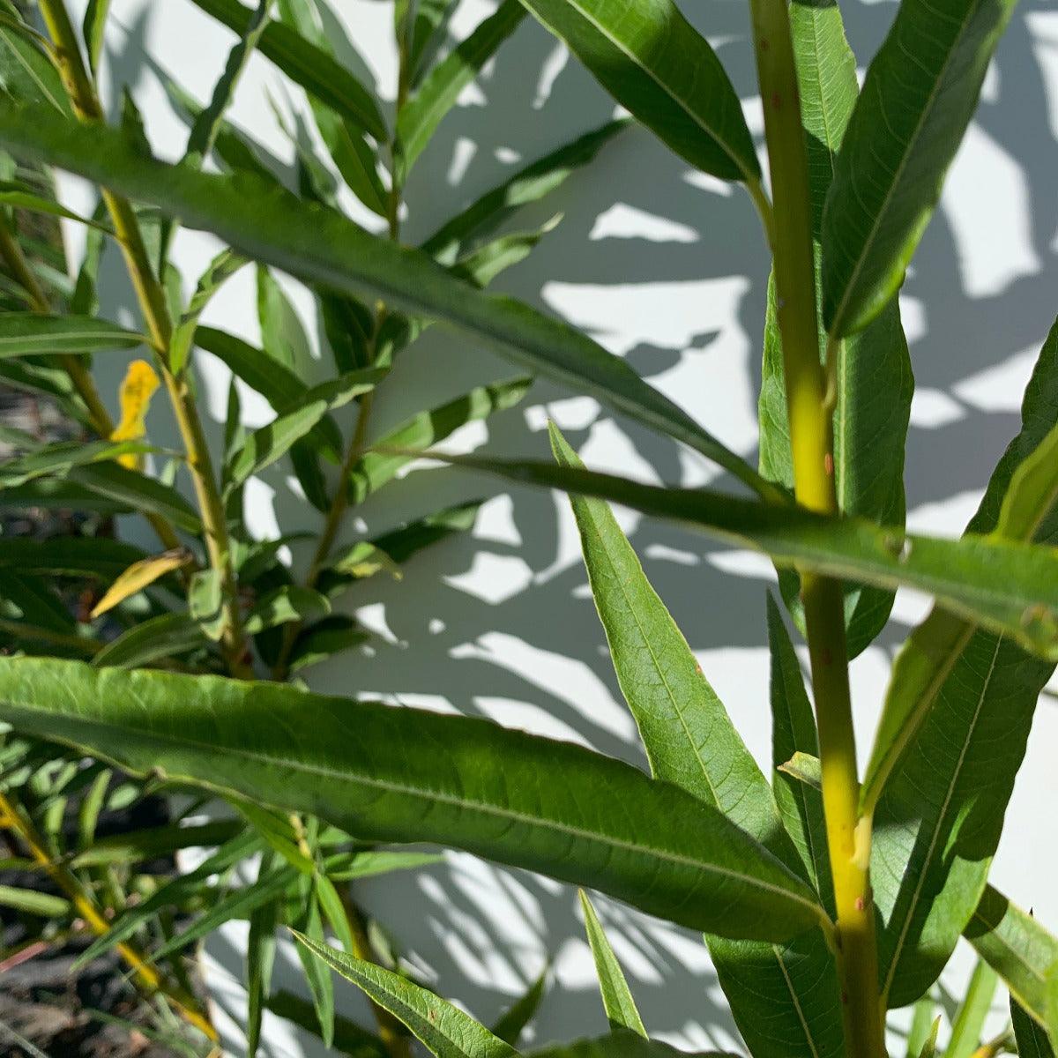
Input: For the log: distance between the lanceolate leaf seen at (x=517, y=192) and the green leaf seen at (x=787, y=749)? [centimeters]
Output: 20.3
